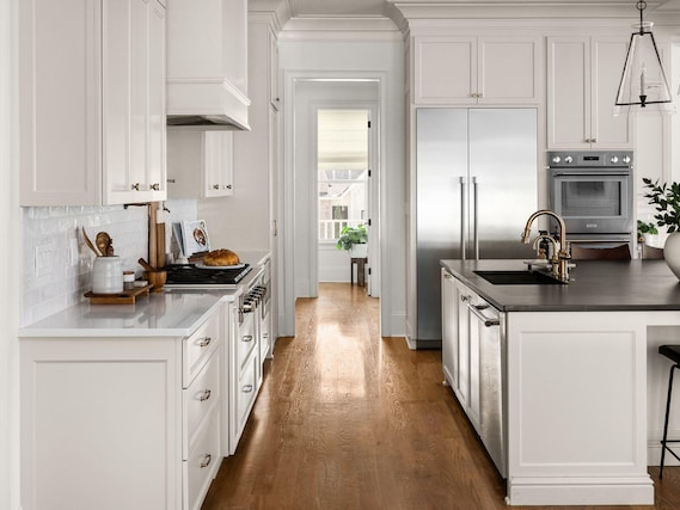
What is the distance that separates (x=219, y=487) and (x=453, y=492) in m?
1.00

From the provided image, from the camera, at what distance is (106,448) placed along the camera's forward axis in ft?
8.15

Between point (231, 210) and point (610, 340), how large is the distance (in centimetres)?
351

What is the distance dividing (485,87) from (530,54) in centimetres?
45

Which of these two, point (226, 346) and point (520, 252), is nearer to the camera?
point (226, 346)

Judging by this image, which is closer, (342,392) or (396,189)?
(342,392)

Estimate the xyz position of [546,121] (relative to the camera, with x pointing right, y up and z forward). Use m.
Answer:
(1.68, 1.09, 6.01)

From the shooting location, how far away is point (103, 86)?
254 cm

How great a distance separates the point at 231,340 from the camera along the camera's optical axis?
3.50 metres

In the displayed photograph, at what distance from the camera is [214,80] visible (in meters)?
3.67

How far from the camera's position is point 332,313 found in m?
8.13

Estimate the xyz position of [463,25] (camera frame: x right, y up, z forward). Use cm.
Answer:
(99, 184, 593)

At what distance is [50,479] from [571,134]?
4860mm

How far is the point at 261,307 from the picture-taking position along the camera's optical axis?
4774mm

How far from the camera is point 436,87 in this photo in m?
5.96

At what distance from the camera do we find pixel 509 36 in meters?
5.95

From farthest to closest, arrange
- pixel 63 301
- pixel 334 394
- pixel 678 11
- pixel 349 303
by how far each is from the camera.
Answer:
pixel 349 303 > pixel 678 11 > pixel 334 394 > pixel 63 301

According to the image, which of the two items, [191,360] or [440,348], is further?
[440,348]

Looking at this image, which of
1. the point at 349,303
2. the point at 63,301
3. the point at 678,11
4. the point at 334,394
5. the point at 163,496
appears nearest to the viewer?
the point at 163,496

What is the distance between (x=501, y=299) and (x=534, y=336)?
0.68 ft

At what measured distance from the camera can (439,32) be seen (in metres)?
5.95

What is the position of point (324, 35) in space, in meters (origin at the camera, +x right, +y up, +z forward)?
(-0.13, 1.91, 6.46)

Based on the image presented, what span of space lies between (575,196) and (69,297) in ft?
14.1
